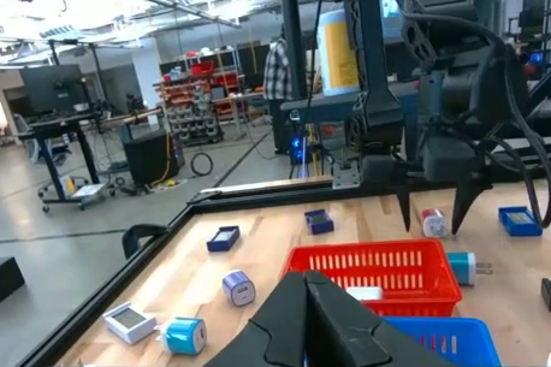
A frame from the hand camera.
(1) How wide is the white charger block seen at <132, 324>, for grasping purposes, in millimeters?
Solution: That'd be about 33 millimeters.
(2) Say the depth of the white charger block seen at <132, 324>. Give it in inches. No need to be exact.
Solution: Somewhere near 17 inches.
